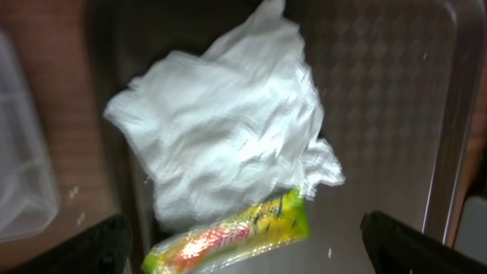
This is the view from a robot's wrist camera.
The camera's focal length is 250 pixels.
To hide the part of the black tray at [394, 49], which half of the photo should you cover, the right or left?
Right
Viewed upside down, would the white tissue look higher in the photo than the snack wrapper?
No
